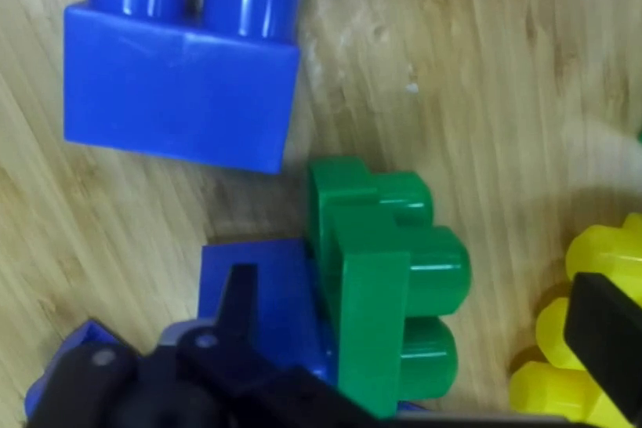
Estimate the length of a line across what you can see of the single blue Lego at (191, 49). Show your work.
Physical size ≈ 6.2 cm
Edges: (64, 28), (298, 67)
Size in pixels = sqrt((298 - 64)^2 + (67 - 28)^2) = 237 px
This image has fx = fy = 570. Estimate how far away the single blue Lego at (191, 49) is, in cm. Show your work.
Distance = focal length * physical size / size in pixels = 570 * 6.2 / 237 = 14.9 cm
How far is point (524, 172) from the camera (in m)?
0.209
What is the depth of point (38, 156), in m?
0.204
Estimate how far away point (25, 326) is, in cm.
23.8
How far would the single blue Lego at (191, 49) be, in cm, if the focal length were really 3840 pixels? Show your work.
Distance = focal length * physical size / size in pixels = 3840 * 6.2 / 237 = 100.5 cm
